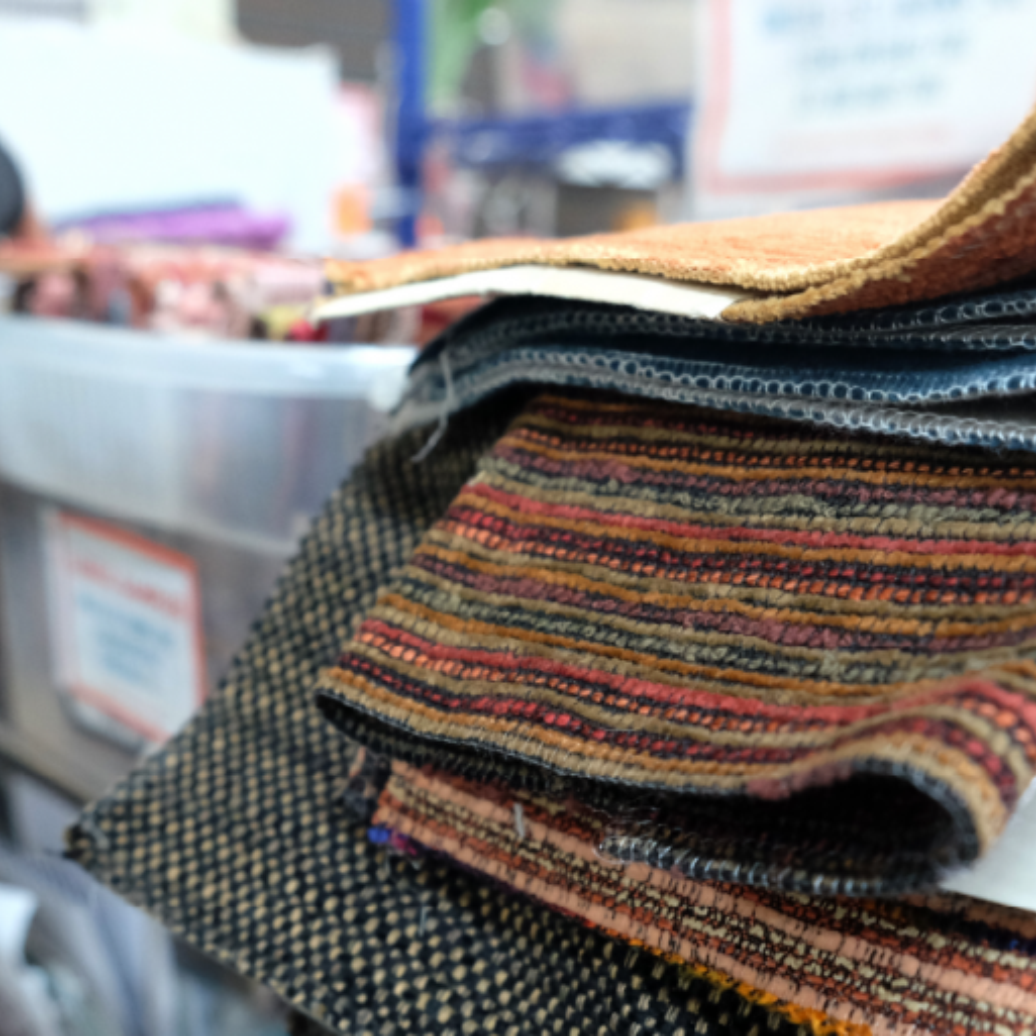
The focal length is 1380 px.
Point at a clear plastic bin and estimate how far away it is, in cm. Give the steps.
Position in the image: (148, 489)
Edge pixels: (9, 719), (269, 348)
Span in the image = sqrt((269 - 9)^2 + (719 - 348)^2) = 453 px
Real span ≈ 22.4 cm
Distance from the camera = focal length * real span / span in the image = 1380 * 22.4 / 453 = 68.2 cm
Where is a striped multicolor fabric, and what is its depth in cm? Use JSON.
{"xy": [818, 614], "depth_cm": 34.3}
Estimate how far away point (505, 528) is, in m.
0.42
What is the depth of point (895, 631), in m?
0.33
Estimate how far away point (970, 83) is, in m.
0.84
